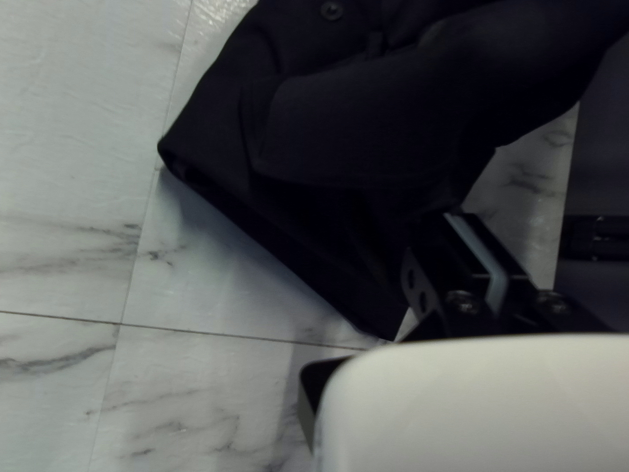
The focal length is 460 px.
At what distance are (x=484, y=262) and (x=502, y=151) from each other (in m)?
0.375

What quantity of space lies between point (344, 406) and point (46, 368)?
0.682ft

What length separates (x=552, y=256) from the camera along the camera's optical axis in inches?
21.10

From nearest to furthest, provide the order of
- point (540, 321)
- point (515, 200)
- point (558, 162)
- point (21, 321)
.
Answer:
1. point (540, 321)
2. point (21, 321)
3. point (515, 200)
4. point (558, 162)

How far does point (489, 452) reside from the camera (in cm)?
6.6

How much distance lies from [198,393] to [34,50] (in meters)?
0.208

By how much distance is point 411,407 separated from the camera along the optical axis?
7.2cm

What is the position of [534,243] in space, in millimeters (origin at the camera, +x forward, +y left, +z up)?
(512, -227, -8)

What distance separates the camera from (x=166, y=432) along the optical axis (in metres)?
0.261

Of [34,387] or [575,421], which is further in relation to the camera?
[34,387]

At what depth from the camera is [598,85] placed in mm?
575

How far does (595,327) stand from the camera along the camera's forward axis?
11.2 centimetres

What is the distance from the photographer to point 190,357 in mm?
270

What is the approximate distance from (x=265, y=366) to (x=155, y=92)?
18.5cm

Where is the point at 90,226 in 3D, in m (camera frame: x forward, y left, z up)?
(0.231, 0.118, 0.005)

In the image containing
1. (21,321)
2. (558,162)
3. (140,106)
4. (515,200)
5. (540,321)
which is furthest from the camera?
(558,162)

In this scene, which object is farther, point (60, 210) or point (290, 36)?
point (290, 36)

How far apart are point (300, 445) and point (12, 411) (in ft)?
0.624

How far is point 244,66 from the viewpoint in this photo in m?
0.245

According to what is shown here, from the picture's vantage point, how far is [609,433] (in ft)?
0.227

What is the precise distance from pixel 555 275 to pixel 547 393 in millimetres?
524

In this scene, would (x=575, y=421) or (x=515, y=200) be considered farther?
(x=515, y=200)

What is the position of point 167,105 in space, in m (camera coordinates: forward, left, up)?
(0.256, 0.084, 0.075)
